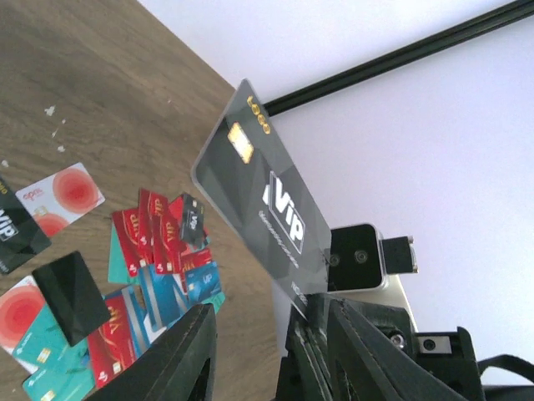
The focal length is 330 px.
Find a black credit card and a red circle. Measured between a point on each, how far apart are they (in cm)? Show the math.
Black credit card: at (245, 173), depth ≈ 10.1 cm
Red circle: at (75, 188), depth ≈ 37.5 cm
Offset in the image plane ≈ 21.8 cm
Depth offset = 37.5 - 10.1 = 27.4 cm
Straight-line distance = √(offset in the image plane² + depth offset²) = √(21.8² + 27.4²) = 35.0 cm
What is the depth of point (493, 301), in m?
0.59
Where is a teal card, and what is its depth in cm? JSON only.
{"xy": [118, 271], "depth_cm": 39.9}
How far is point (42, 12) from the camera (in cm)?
39.2
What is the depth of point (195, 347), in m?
0.07
